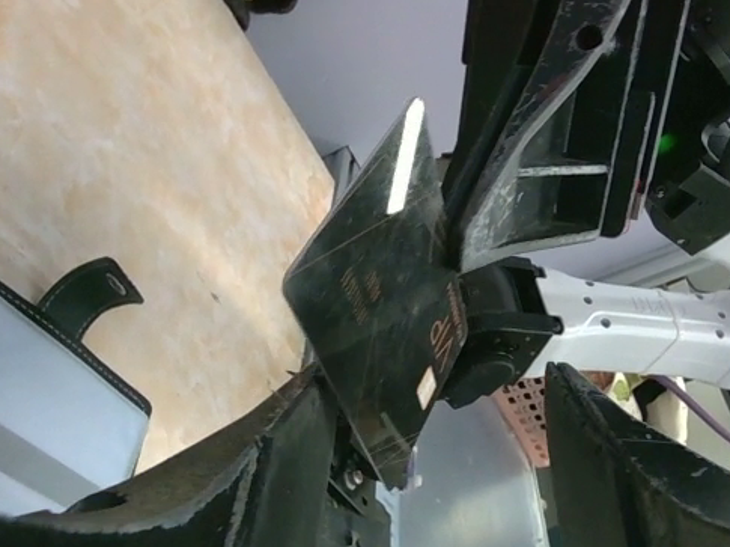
I need to center on the dark credit card at (377, 305). Shift left or right?
Options: left | right
-> left
